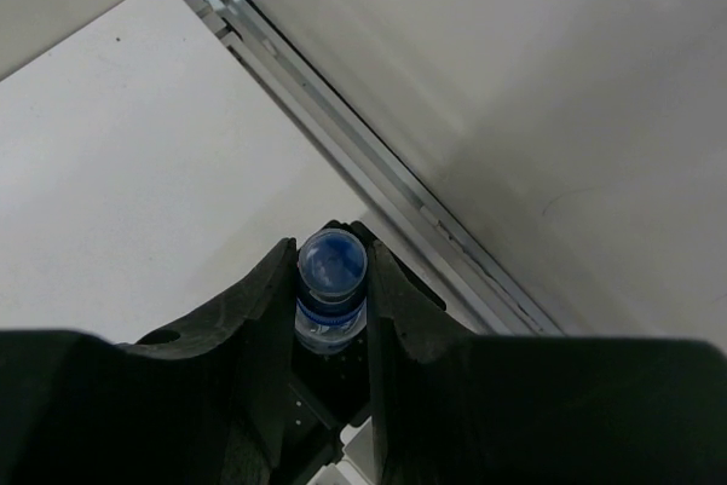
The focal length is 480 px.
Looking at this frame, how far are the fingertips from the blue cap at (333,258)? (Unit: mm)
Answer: 23
